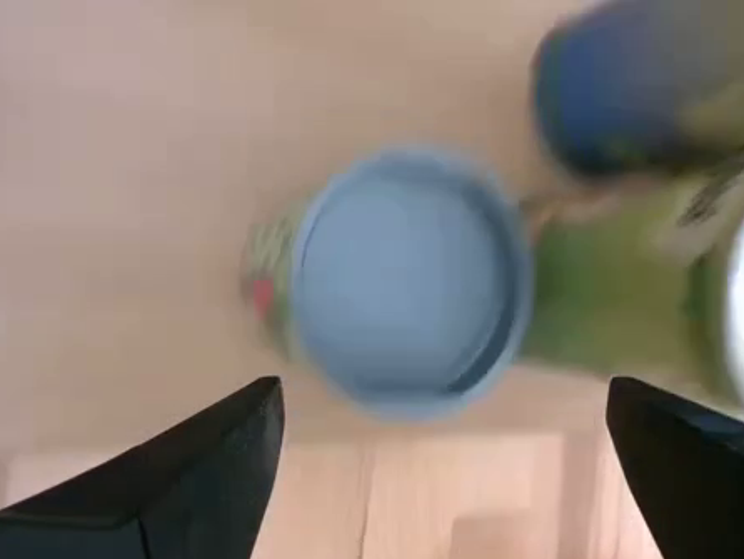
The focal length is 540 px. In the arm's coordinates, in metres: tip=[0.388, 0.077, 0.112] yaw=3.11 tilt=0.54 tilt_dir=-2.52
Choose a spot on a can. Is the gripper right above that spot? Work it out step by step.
Can: at (386, 272)
Going straight down, the gripper lands at: (403, 377)
Error right in the picture ≈ -0.005 m
Error up in the picture ≈ 0.025 m
Picture right, in the arm's axes = (cos(yaw), sin(yaw)) = (cos(3.11), sin(3.11)) = (-1.000, 0.032)
Picture up, in the arm's axes = (-sin(yaw), cos(yaw)) = (-0.032, -1.000)
Move = error right · picture right + error up · picture up = -0.005 · (-1.000, 0.032) + 0.025 · (-0.032, -1.000) = (0.004, -0.025) m
New position = tip + move = (0.388, 0.077) + (0.004, -0.025) = (0.392, 0.052) m
Distance to move = √(0.004² + (-0.025)²) = 0.025 m
Lined up (within 0.02 m)? 0.025 ≥ 0.02, so no
